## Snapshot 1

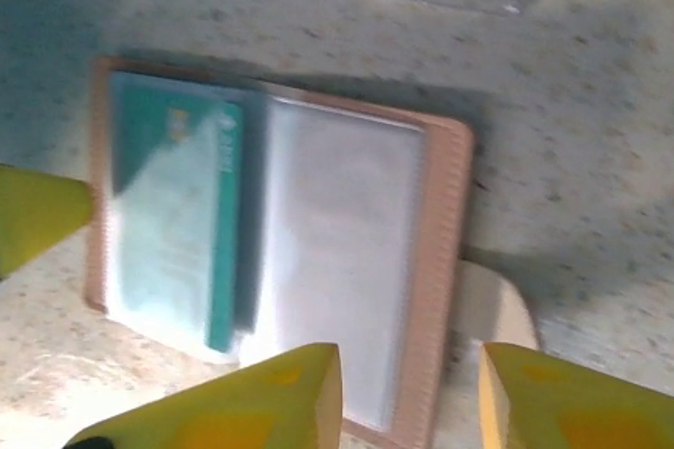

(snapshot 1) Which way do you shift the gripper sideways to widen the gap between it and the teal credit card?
right
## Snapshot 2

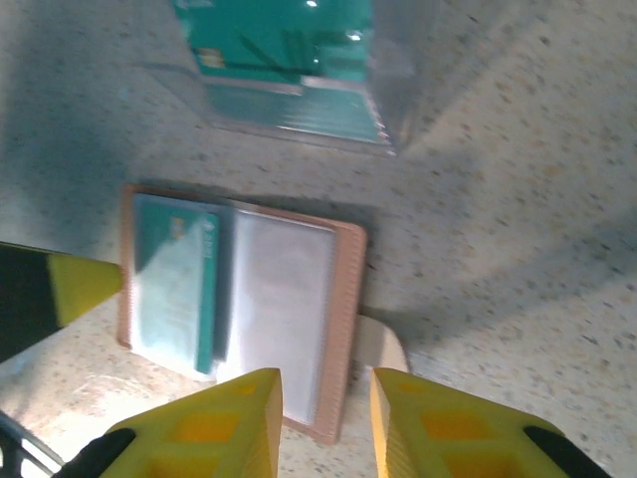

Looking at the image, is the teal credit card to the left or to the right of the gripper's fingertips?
left
